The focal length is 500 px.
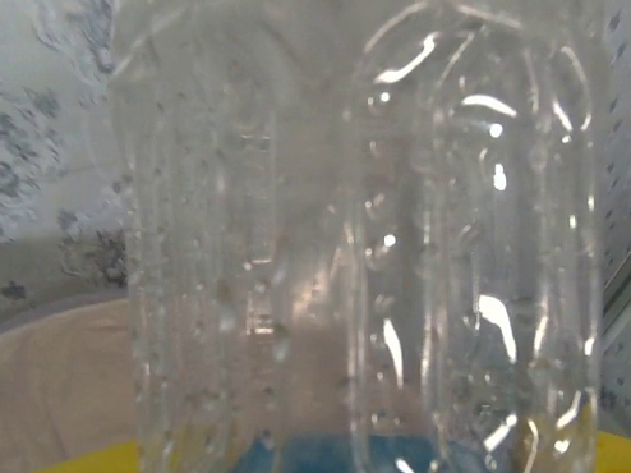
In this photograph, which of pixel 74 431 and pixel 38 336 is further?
pixel 74 431

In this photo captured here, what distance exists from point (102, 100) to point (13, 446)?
179mm

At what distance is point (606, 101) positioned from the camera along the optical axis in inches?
16.66

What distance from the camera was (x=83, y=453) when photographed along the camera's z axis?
0.306 metres

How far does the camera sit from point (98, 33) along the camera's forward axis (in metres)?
0.235

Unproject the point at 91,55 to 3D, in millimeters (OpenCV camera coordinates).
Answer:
(-101, -82, 238)

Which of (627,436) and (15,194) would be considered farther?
(627,436)

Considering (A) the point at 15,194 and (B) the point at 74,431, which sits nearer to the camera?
(A) the point at 15,194

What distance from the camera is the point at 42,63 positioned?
23.2cm

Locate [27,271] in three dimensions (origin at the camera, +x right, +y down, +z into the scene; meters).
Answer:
(-0.158, 0.020, 0.289)

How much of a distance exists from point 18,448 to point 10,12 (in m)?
0.206

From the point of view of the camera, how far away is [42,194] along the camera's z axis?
0.267m

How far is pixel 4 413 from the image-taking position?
24.8 cm

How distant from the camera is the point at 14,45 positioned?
0.736ft

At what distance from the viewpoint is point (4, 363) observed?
23.8cm

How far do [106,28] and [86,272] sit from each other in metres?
0.140

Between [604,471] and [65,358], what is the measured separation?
0.259 meters
